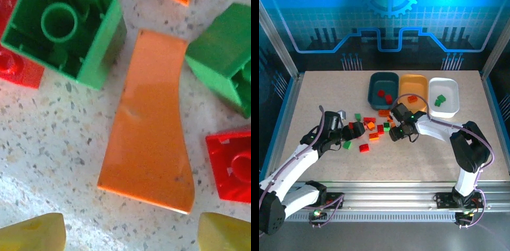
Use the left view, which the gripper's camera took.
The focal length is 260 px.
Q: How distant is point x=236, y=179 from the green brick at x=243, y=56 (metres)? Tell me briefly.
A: Around 0.057 m, point to point.
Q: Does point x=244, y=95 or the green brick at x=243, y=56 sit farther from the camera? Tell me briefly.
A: Point x=244, y=95 is more distant.
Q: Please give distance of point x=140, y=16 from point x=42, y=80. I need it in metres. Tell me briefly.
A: Straight line: 0.059 m.
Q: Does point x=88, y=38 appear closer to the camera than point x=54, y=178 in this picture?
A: Yes.
